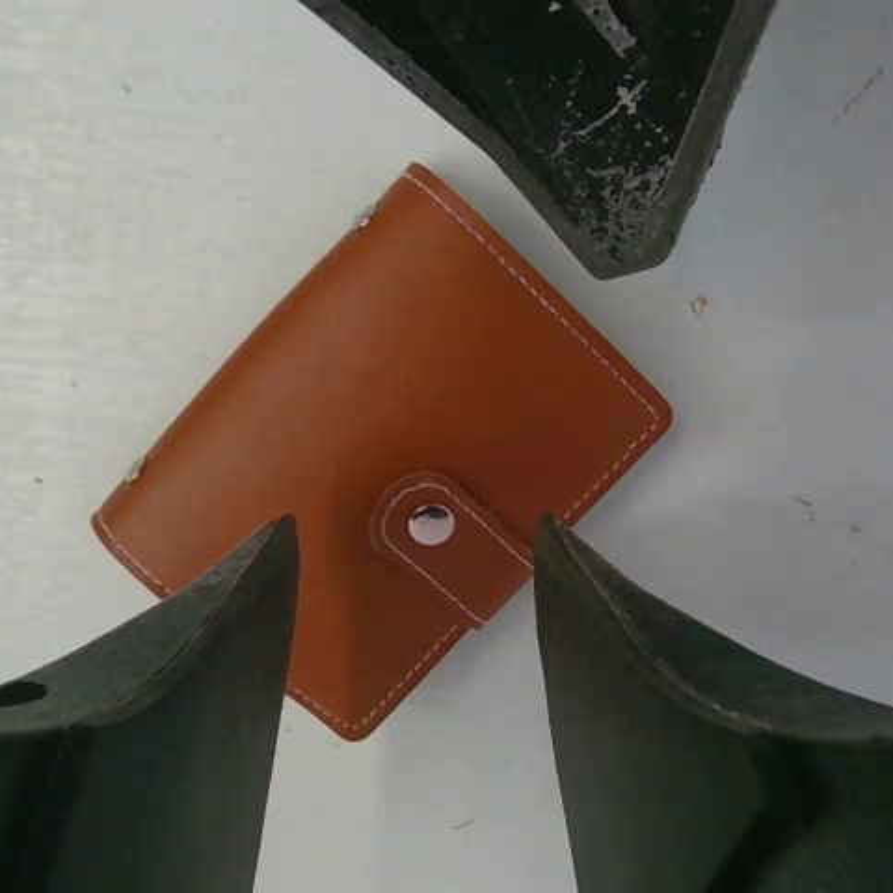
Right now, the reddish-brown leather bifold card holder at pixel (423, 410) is 0.03 m from the gripper tips.
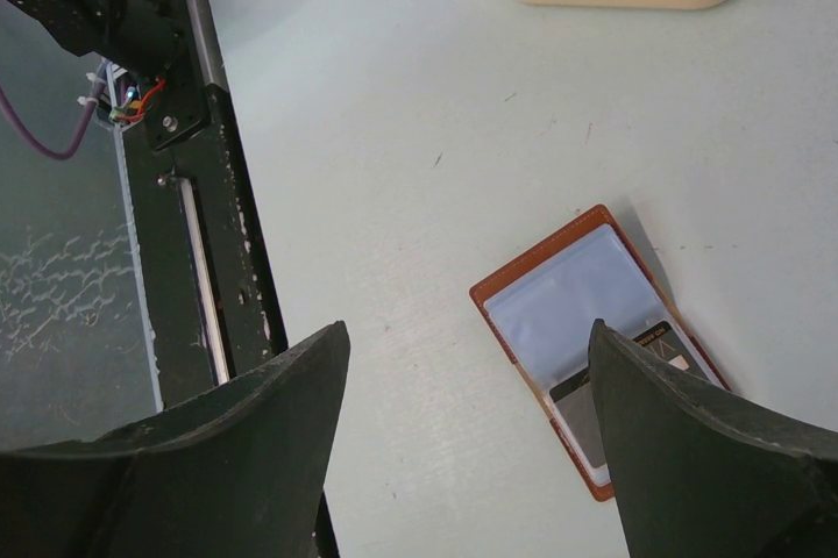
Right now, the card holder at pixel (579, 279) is 0.18 m from the gripper tips.
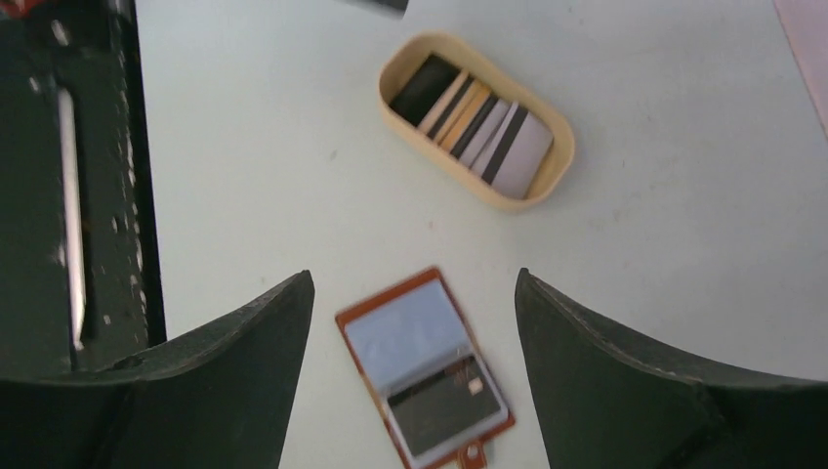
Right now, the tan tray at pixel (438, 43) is 0.32 m from the gripper tips.
